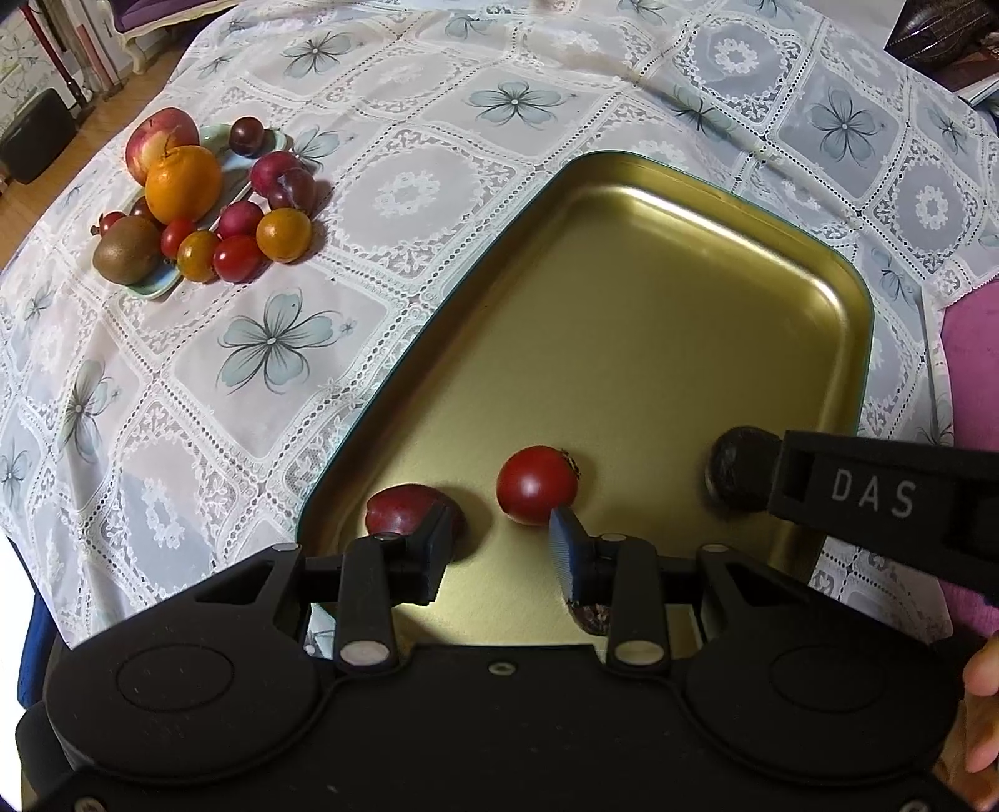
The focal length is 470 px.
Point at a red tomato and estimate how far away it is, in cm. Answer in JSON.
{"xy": [537, 484], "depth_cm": 18.7}
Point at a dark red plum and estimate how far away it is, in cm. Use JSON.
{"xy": [400, 509], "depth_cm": 17.9}
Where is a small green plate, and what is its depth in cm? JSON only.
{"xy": [157, 282], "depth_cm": 27.6}
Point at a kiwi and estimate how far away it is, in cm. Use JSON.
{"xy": [127, 257], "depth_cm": 24.8}
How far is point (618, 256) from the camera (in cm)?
25.9
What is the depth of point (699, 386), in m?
0.229
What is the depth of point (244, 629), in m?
0.059
